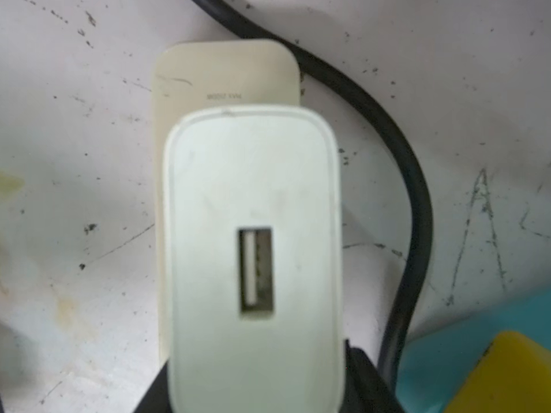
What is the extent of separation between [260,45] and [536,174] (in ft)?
0.378

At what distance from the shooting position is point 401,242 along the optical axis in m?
0.152

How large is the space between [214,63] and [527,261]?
13.5cm

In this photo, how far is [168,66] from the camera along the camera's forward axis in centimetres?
11.3

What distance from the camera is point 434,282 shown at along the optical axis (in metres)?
0.154

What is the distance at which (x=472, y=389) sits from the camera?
0.120 metres

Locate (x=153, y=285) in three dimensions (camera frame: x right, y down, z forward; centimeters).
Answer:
(-4.7, 2.7, 15.0)

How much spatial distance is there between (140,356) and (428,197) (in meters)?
0.120

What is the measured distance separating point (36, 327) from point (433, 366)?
0.472 feet

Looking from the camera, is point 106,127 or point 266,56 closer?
point 266,56

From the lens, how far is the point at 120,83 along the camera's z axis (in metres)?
0.139

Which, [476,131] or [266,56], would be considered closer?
[266,56]

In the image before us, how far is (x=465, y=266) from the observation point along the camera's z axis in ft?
0.505

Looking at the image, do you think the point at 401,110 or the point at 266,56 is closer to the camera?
the point at 266,56

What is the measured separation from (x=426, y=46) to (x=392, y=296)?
0.293 ft

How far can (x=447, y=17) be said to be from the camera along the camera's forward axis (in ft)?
0.463

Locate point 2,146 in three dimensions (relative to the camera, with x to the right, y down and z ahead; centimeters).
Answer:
(-10.3, -2.2, 14.0)

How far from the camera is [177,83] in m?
0.114

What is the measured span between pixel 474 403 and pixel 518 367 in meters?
0.017

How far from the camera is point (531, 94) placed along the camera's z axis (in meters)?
0.146

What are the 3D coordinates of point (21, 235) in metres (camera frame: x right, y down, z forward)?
(-0.096, 0.009, 0.145)
